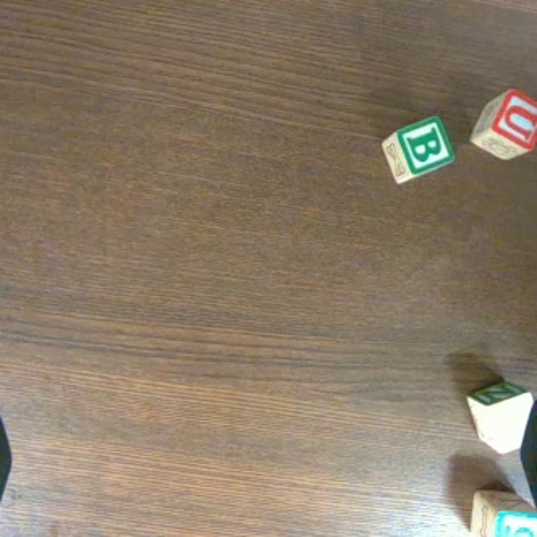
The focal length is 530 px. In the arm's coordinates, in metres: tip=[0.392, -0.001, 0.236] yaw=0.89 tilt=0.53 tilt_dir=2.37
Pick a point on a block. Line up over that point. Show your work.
Block: pixel (515, 115)
Going straight down, the gripper lands at: (247, 326)
Error right in the picture ≈ 0.162 m
Error up in the picture ≈ 0.132 m
Picture right, in the arm's axes = (cos(yaw), sin(yaw)) = (cos(0.89), sin(0.89)) = (0.629, 0.777)
Picture up, in the arm's axes = (-sin(yaw), cos(yaw)) = (-0.777, 0.629)
Move = error right × picture right + error up × picture up = 0.162 × (0.629, 0.777) + 0.132 × (-0.777, 0.629) = (-0.001, 0.209) m
New position = tip + move = (0.392, -0.001) + (-0.001, 0.209) = (0.391, 0.208) m
Length of the move = √((-0.001)² + 0.209²) = 0.209 m
Already lined up (within 0.02 m)? 0.209 ≥ 0.02, so no
